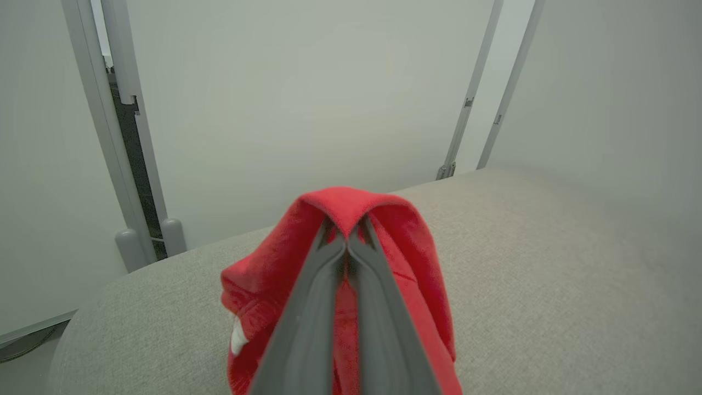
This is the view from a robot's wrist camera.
Q: Along the optical axis, what's the offset from the point at <185, 184> to the point at <453, 171> in millimetres?
A: 625
Q: does the point at <86, 215> exceed 200 millimetres in distance from the camera
A: yes
Q: closer to camera: the point at <71, 379> or the point at <518, 134>?
A: point at <71, 379>
Q: depth of the point at <226, 77>
In millimetres, please.
A: 507
Q: For this image, determine the depth of the point at <352, 56>. In millimetres, please.
A: 640
Q: Q: distance between the point at <185, 184> and the point at <352, 56> in millimetres?
A: 480
